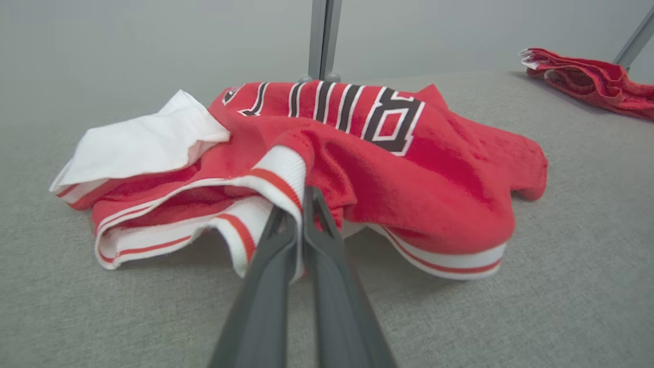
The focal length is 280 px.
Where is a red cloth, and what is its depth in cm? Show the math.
Position in the image: (603, 82)
Edge pixels: (594, 106), (607, 62)
Apparent span = sqrt((607 - 594)^2 + (106 - 62)^2) = 46 px
Actual span ≈ 5.4 cm
Distance from the camera = focal length * actual span / apparent span = 280 * 5.4 / 46 = 32.9 cm
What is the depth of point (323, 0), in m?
0.546
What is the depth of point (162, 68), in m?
0.546
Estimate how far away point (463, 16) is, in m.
0.653
